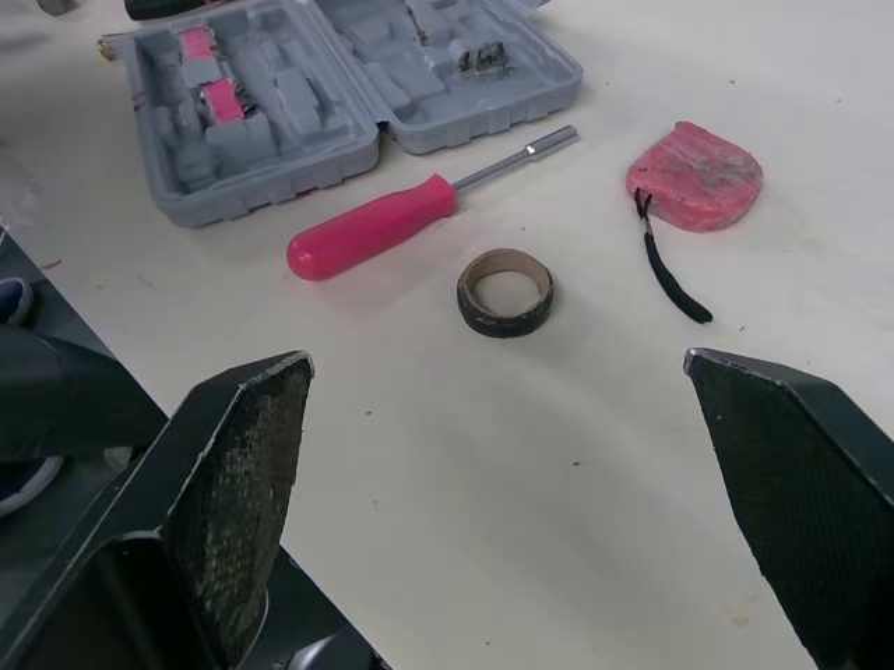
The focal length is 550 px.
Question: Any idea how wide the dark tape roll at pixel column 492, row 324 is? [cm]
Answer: about 4.3 cm

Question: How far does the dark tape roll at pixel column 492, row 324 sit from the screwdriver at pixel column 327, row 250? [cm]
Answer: about 8.5 cm

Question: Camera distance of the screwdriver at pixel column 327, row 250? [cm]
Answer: about 25.8 cm

